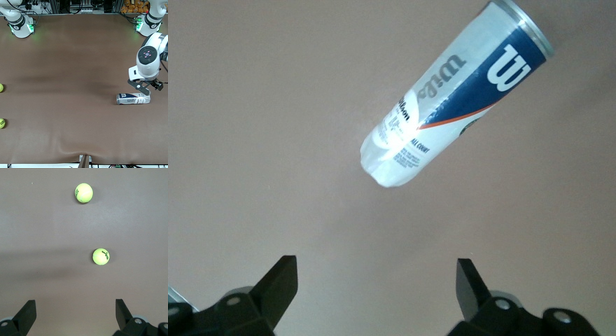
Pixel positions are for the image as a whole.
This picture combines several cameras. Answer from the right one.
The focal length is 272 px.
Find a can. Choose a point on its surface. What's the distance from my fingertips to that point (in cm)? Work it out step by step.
Where the fingertips would meet: pixel (376, 273), depth ≈ 16.4 cm
Can: pixel (455, 97), depth ≈ 24.6 cm
Forward = object depth - fingertip depth = 24.6 - 16.4 = 8.2 cm
Right of the fingertips ≈ 6.6 cm
Down from the fingertips ≈ -12.9 cm
Distance = √(forward² + right² + down²) = √(8.2² + 6.6² + (-12.9)²) = 16.6 cm
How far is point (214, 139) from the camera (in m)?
0.454
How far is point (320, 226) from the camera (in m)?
0.465
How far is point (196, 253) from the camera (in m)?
0.615
